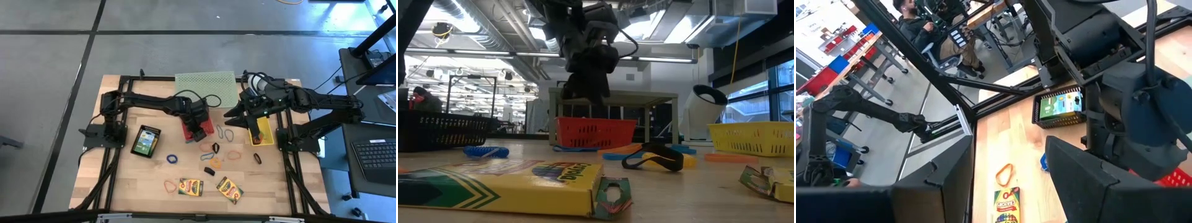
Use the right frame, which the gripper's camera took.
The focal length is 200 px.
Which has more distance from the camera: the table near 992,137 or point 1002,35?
Looks like point 1002,35.

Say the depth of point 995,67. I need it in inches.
Roughly 100.1 in.

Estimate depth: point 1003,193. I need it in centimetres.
The depth is 51.8 cm.

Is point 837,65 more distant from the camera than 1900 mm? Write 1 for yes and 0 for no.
1

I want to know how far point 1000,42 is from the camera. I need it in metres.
Estimated at 2.574 m.

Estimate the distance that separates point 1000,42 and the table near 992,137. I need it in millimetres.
Estimated: 2118 mm.

